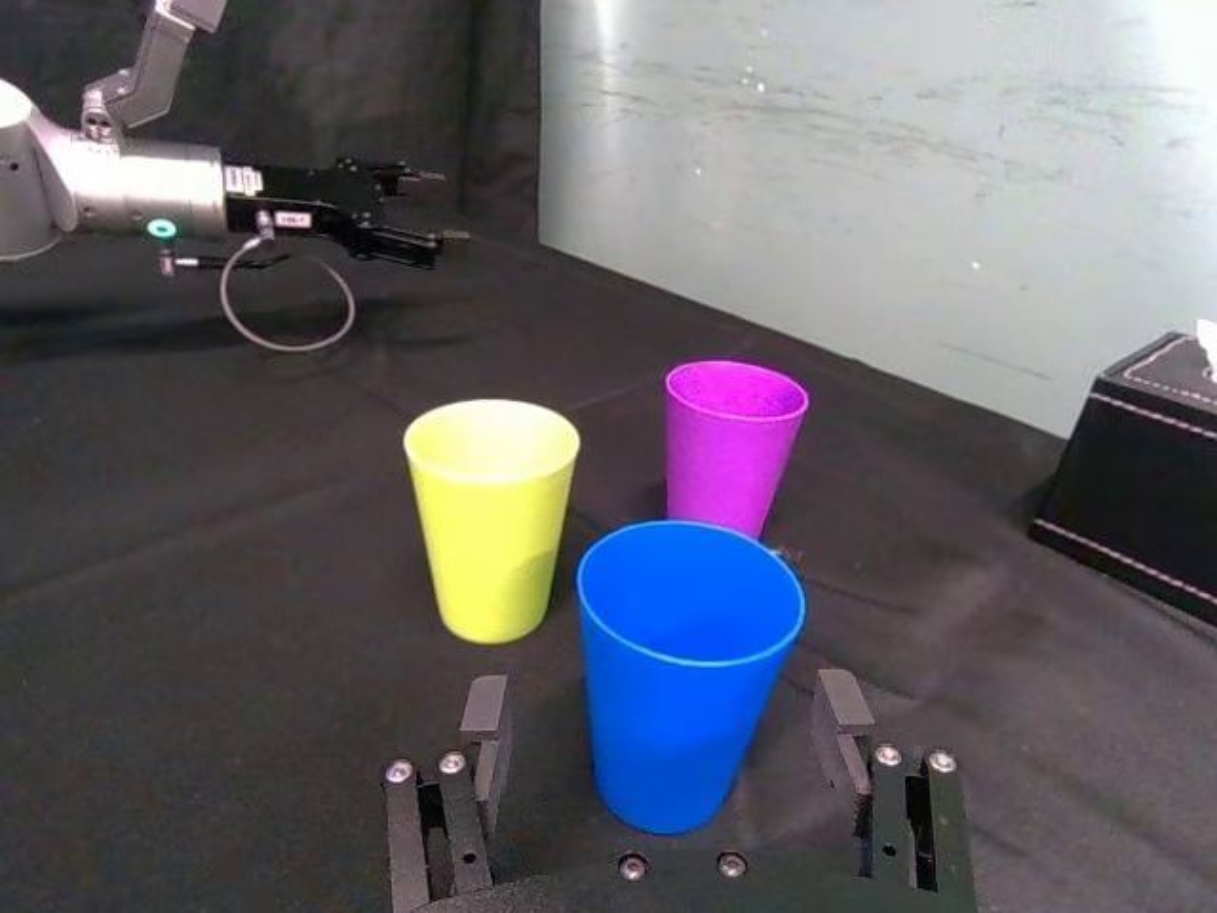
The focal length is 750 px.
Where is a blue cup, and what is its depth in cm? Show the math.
Position in the image: (695, 613)
Endpoints: (686, 521), (710, 819)
Span in pixels = √((710 − 686)² + (819 − 521)²) = 299 px
True span ≈ 9.3 cm
Depth = focal length × true span ÷ span in pixels = 750 × 9.3 ÷ 299 = 23.3 cm
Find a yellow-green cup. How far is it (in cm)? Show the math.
Position in the image: (491, 461)
Endpoints: (491, 400), (491, 641)
Span in pixels = 641 − 400 = 241 px
True span ≈ 9.6 cm
Depth = focal length × true span ÷ span in pixels = 750 × 9.6 ÷ 241 = 29.9 cm
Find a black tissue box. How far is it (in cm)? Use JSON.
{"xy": [1130, 505], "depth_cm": 35.6}
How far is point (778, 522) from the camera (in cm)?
39.1
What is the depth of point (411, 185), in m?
0.544
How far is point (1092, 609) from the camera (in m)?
0.346
